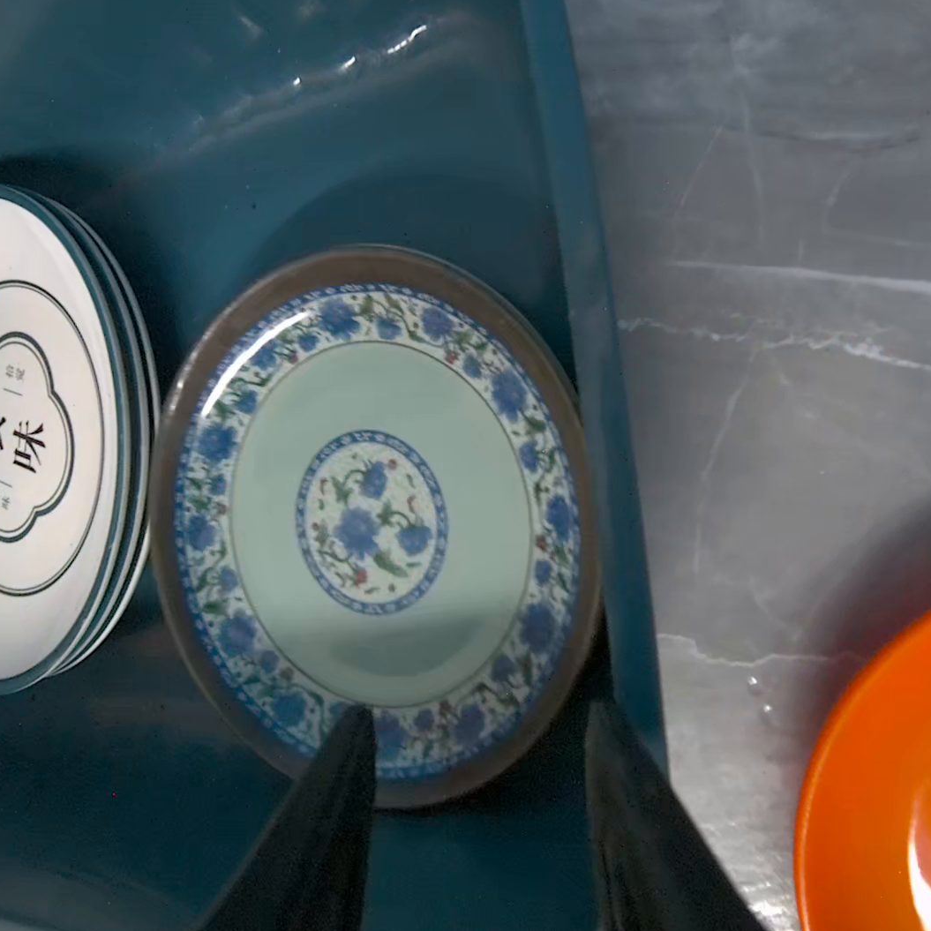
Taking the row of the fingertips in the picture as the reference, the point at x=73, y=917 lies below it.
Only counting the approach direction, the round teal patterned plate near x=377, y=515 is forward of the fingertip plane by 9.0 cm.
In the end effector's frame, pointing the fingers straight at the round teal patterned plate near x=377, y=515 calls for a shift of 3.0 cm left and 2.8 cm down.
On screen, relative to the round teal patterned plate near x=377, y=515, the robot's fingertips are lower.
